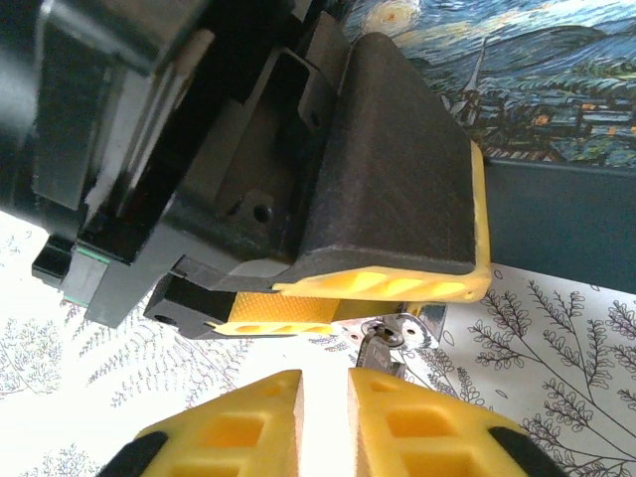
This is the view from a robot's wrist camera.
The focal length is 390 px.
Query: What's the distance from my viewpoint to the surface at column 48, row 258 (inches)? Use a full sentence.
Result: The distance from the camera to the surface at column 48, row 258 is 3.1in.
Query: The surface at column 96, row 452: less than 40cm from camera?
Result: yes
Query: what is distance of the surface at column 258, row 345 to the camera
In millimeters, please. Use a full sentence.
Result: In camera coordinates, the surface at column 258, row 345 has a depth of 193mm.
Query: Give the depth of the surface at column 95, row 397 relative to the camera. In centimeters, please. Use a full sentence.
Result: Seen from the camera, the surface at column 95, row 397 lies at a depth of 20.7cm.
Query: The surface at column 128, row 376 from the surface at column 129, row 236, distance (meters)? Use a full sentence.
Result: The 3D distance between the surface at column 128, row 376 and the surface at column 129, row 236 comes to 0.174m.
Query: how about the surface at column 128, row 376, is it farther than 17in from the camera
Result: no
